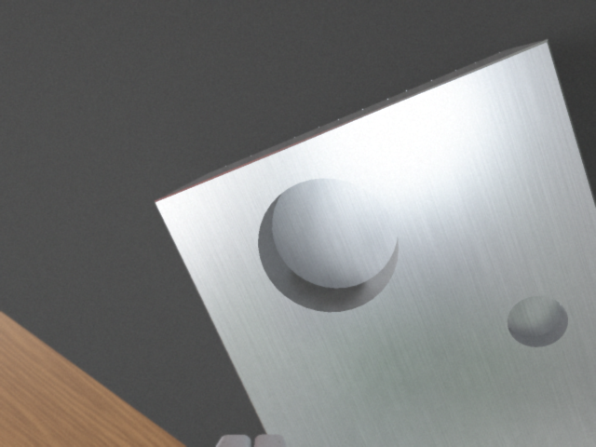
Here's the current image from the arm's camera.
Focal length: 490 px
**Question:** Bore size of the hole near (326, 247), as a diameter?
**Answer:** 4 cm

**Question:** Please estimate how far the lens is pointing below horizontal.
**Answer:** 71 degrees

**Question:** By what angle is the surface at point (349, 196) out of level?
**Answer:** 0 degrees

